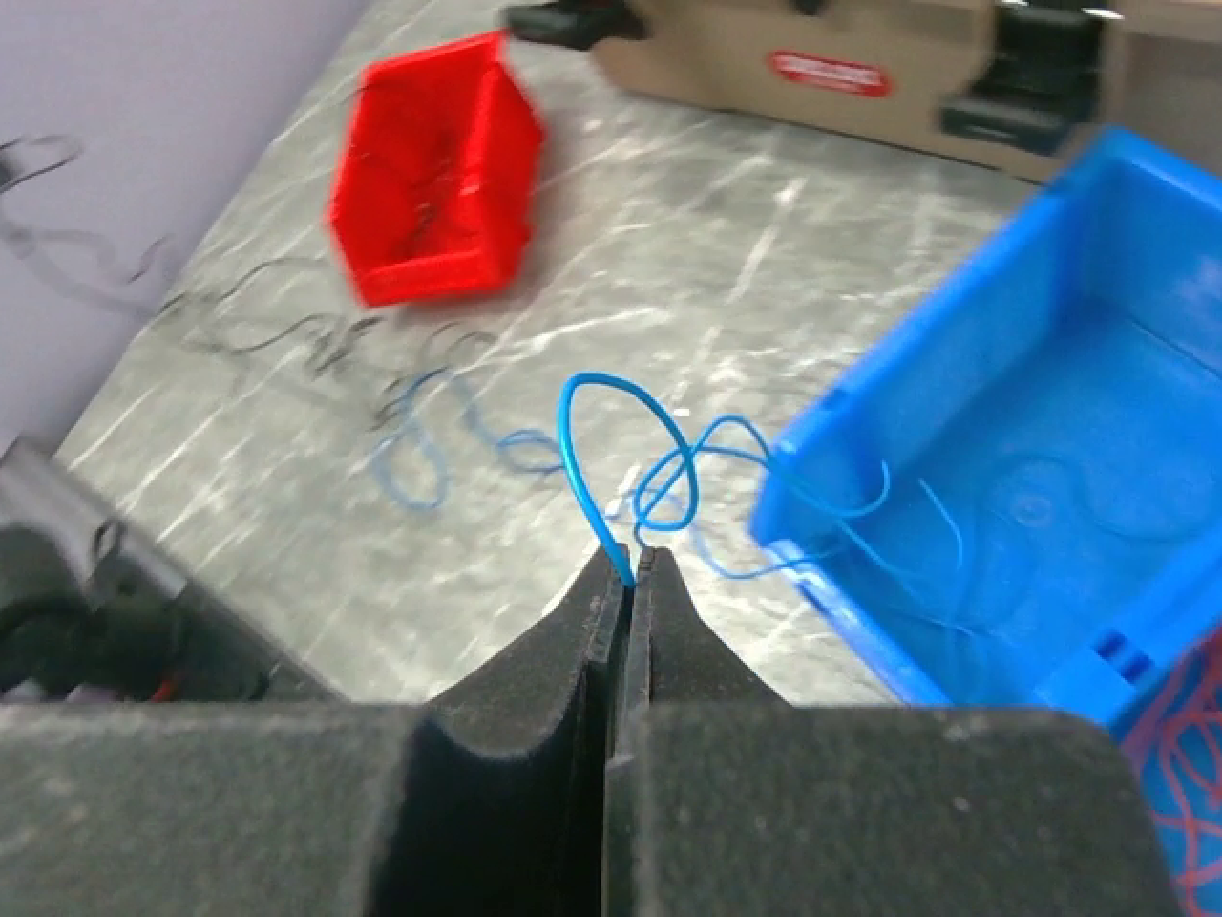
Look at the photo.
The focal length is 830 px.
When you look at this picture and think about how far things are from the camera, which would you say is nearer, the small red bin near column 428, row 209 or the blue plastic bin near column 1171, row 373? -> The blue plastic bin sits closer.
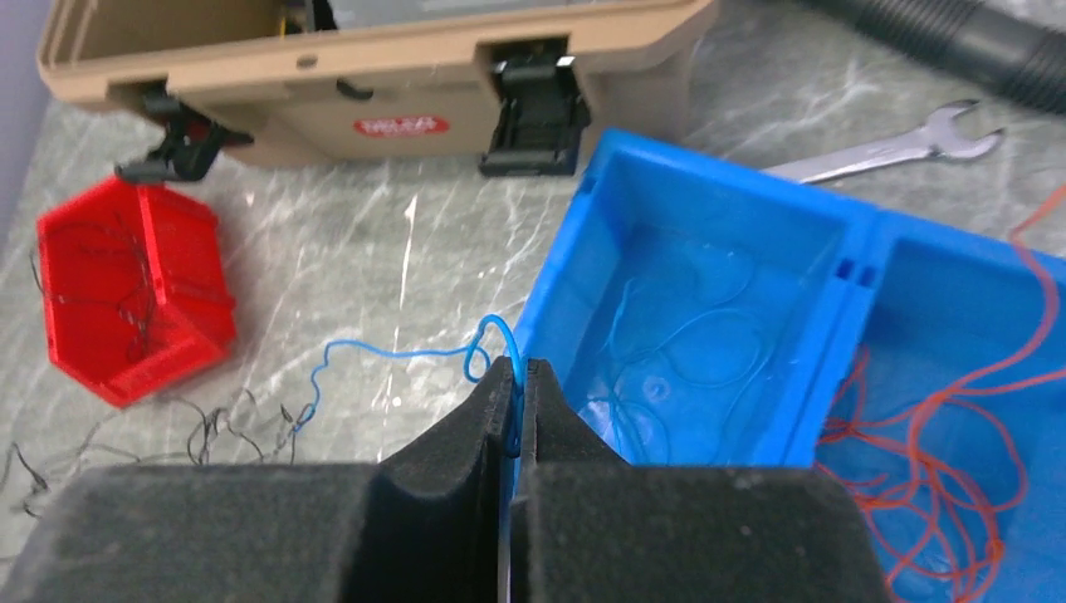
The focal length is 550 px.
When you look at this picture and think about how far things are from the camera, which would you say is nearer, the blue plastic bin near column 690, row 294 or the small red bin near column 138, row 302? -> The blue plastic bin sits closer.
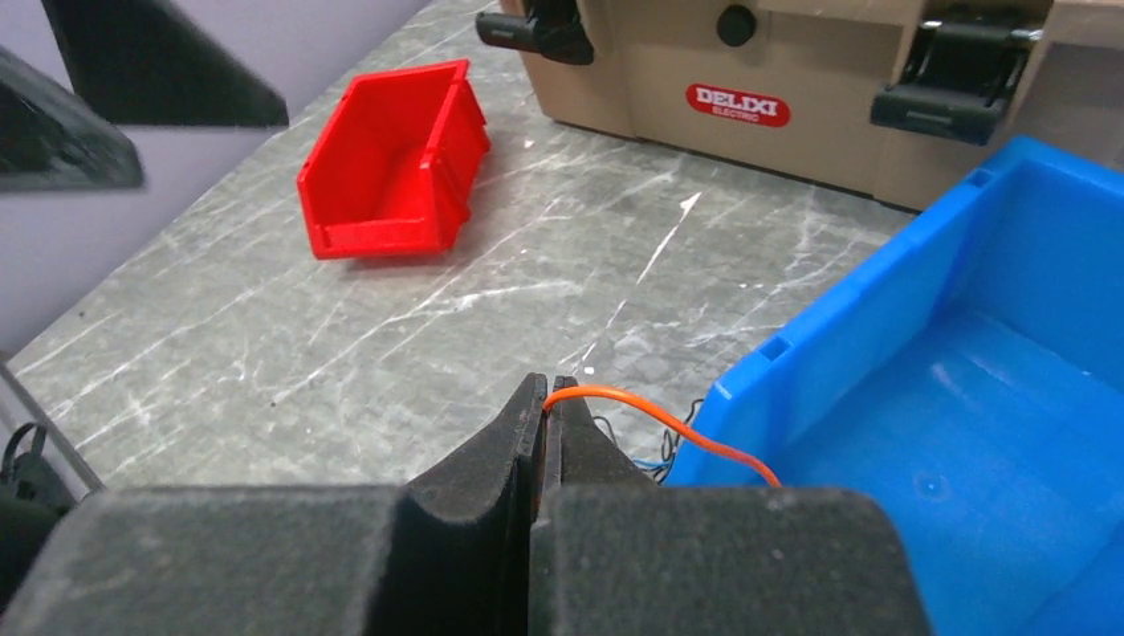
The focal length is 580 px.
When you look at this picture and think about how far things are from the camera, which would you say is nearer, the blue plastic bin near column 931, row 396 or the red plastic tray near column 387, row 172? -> The blue plastic bin sits closer.
